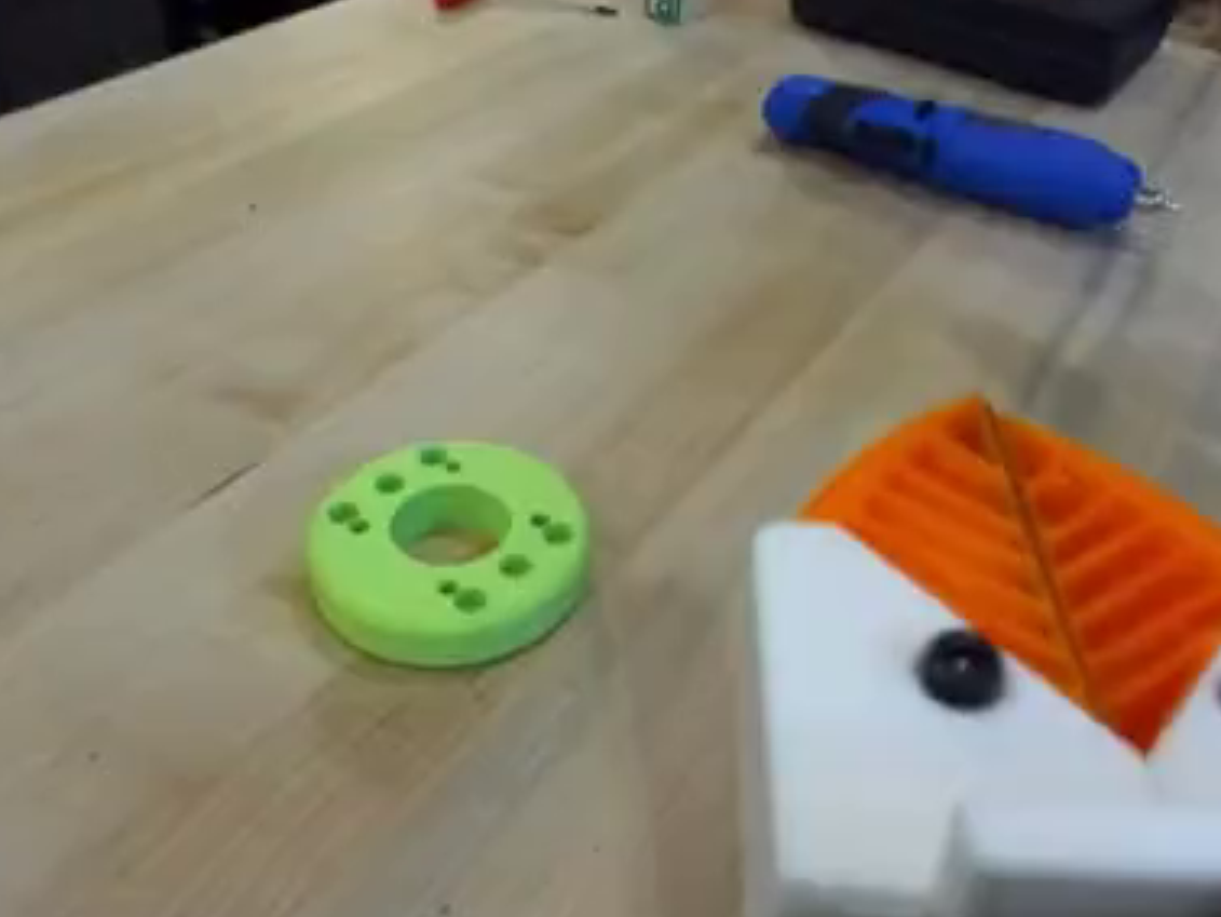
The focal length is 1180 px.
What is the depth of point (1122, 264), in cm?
59.9
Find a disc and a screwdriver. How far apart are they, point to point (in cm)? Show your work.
Disc: pixel (448, 552), depth ≈ 39.4 cm
Screwdriver: pixel (960, 147), depth ≈ 61.9 cm
Gap in the image plane ≈ 28.5 cm
Depth gap = 61.9 - 39.4 = 22.5 cm
Total distance = √(gap in the image plane² + depth gap²) = √(28.5² + 22.5²) = 36.3 cm
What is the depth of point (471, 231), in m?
0.57
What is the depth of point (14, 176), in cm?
57.7
